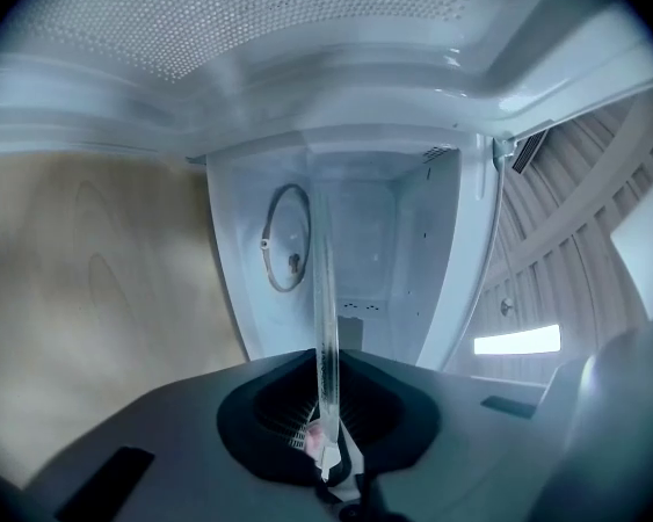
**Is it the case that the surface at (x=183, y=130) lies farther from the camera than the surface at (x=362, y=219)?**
Nope.

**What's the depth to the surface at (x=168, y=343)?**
0.117 meters.

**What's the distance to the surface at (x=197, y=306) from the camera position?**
0.155 meters.

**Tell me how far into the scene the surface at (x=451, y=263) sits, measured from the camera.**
0.118 meters.

